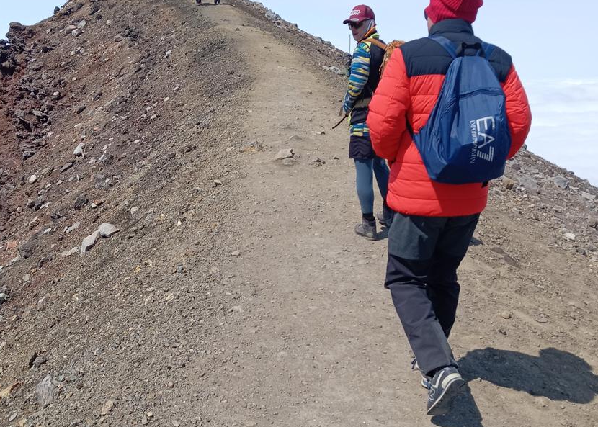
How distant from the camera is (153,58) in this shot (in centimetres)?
1625

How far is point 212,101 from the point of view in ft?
36.6

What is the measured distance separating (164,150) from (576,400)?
7.35 meters

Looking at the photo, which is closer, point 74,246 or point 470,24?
point 470,24

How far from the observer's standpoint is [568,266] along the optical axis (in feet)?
23.0

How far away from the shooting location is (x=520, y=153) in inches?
521

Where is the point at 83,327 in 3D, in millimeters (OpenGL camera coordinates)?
(-1924, -1024, -5600)

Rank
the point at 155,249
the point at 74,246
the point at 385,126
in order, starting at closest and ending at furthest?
the point at 385,126 → the point at 155,249 → the point at 74,246

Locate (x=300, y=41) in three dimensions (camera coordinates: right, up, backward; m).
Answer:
(0.02, 4.83, -18.35)

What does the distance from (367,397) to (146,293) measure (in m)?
2.50

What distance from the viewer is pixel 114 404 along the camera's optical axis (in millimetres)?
4173

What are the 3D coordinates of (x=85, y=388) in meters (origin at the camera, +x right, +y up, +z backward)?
(-1.53, -1.26, -4.46)

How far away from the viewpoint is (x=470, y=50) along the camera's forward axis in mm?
3566

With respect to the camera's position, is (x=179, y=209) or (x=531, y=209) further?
(x=531, y=209)

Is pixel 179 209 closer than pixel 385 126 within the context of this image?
No

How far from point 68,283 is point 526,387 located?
489 centimetres

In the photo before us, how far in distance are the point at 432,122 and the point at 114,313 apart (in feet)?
11.3

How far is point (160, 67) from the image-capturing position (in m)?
15.2

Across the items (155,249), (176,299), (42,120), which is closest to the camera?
(176,299)

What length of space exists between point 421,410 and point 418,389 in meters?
0.21

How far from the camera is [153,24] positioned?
19.5m

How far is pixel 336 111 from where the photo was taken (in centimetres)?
1016

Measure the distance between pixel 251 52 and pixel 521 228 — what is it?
309 inches
